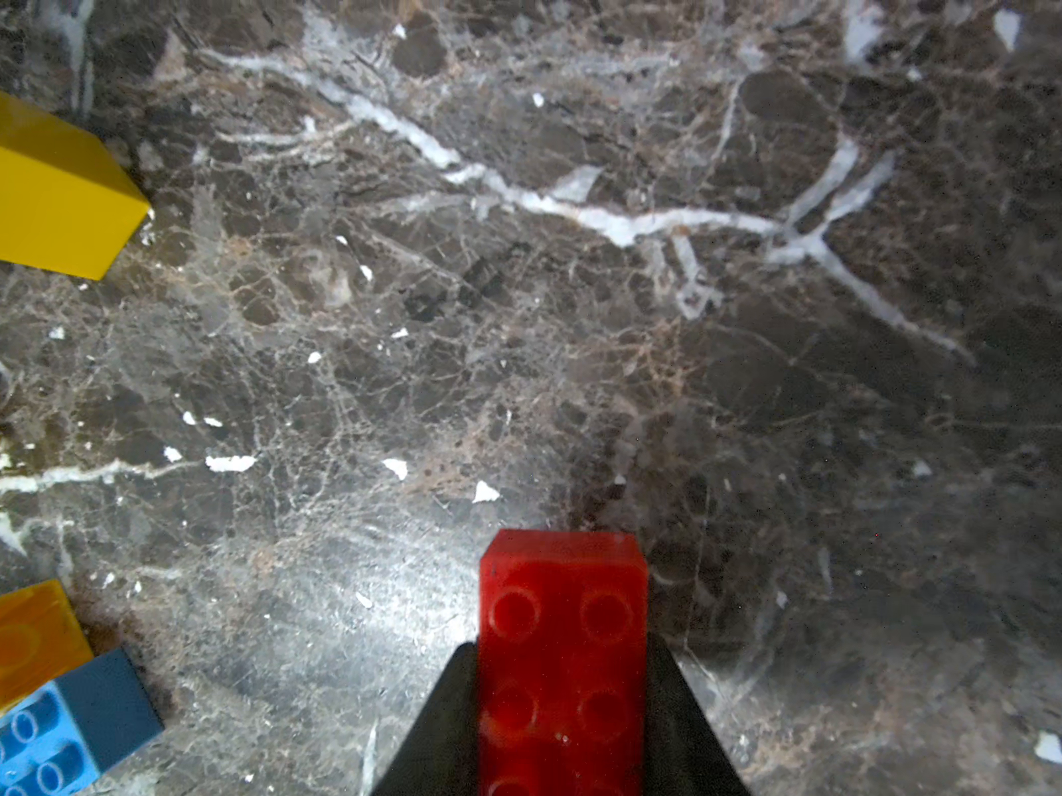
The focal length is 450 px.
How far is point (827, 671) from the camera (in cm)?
11.5
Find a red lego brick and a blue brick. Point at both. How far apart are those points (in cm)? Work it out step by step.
Red lego brick: at (563, 584), depth ≈ 8.2 cm
Blue brick: at (85, 720), depth ≈ 13.8 cm
Difference across the image ≈ 15.8 cm
Depth difference = 13.8 - 8.2 = 5.6 cm
Distance = sqrt(difference across the image^2 + depth difference^2) = sqrt(15.8^2 + 5.6^2) = 16.8 cm
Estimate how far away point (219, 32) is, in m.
0.14
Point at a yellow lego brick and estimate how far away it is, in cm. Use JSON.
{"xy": [32, 197], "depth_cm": 12.2}
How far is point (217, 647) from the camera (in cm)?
14.8
